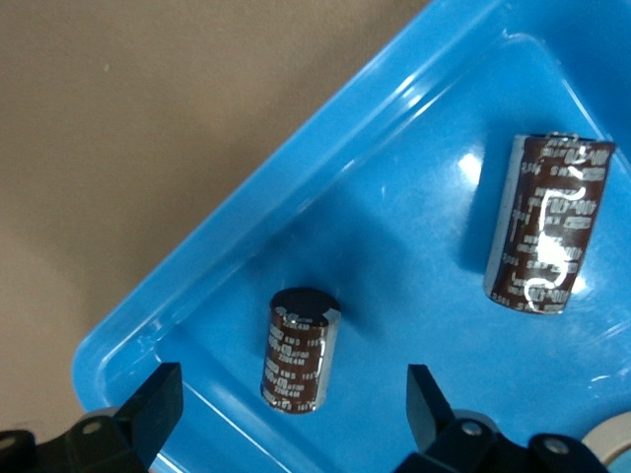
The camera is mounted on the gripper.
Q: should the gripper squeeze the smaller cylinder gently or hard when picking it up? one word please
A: gently
Q: How far is the larger capacitor at x=547, y=226 away from the small capacitor at x=299, y=350 in centimeters?
A: 10.0 centimetres.
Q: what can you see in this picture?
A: two brown capacitors in a blue tray on a tan surface, with black gripper fingers and part of a pale ring at the bottom right edge.
Q: Estimate how far from the lens the point at x=137, y=254 is. Give it in centimeters.
A: 17.5 centimetres.
Q: Any idea how far the point at x=385, y=319 is from the point at x=325, y=305 in centimeters?
A: 3.3 centimetres.
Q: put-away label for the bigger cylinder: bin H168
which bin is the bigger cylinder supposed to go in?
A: it goes in bin H168.
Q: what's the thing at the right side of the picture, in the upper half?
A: a brown capacitor
